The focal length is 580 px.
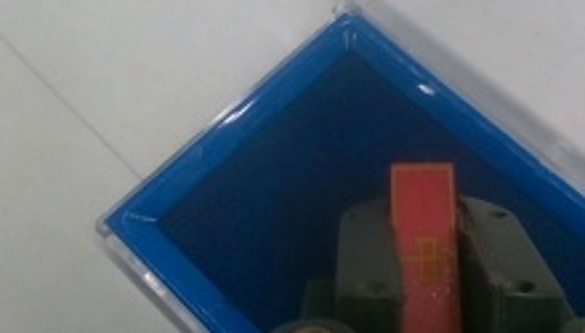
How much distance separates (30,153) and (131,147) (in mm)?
27

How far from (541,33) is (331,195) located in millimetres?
86

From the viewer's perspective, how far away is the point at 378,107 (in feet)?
0.479

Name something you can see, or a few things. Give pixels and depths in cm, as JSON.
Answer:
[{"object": "small red-orange block", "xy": [424, 259], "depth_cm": 9.1}]

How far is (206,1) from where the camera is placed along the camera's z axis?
7.20 inches

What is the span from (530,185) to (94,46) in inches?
5.06

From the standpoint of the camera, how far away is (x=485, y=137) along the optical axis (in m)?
0.138

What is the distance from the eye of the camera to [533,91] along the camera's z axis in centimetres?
16.1

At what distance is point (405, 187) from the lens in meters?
0.100

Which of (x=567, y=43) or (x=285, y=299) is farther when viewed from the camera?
(x=567, y=43)

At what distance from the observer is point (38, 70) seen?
178 mm

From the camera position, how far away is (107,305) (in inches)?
5.83

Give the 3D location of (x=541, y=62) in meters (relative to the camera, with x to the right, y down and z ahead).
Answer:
(0.073, -0.031, 0.164)

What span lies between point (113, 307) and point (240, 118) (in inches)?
2.22

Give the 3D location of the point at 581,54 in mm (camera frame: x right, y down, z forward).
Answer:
(85, -33, 164)

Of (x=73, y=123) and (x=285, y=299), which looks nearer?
(x=285, y=299)

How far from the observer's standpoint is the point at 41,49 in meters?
0.181

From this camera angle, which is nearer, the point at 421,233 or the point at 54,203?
the point at 421,233
